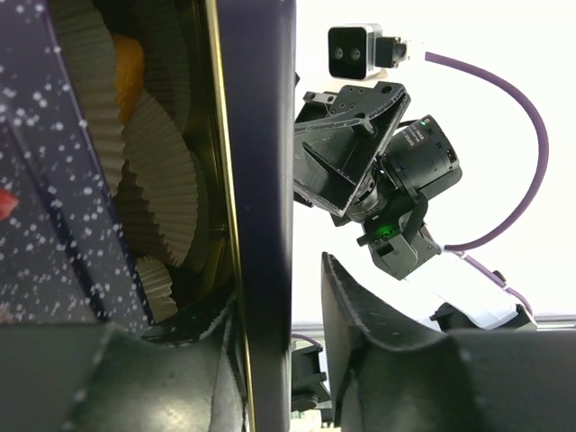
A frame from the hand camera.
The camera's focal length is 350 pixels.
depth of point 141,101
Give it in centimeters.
Approximately 16.4 centimeters.
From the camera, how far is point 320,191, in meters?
Approximately 0.230 meters.
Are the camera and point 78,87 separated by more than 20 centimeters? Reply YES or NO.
NO.
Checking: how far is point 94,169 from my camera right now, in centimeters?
Approximately 7.4 centimeters.
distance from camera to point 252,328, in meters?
Approximately 0.093 meters.
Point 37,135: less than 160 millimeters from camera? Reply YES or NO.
YES.
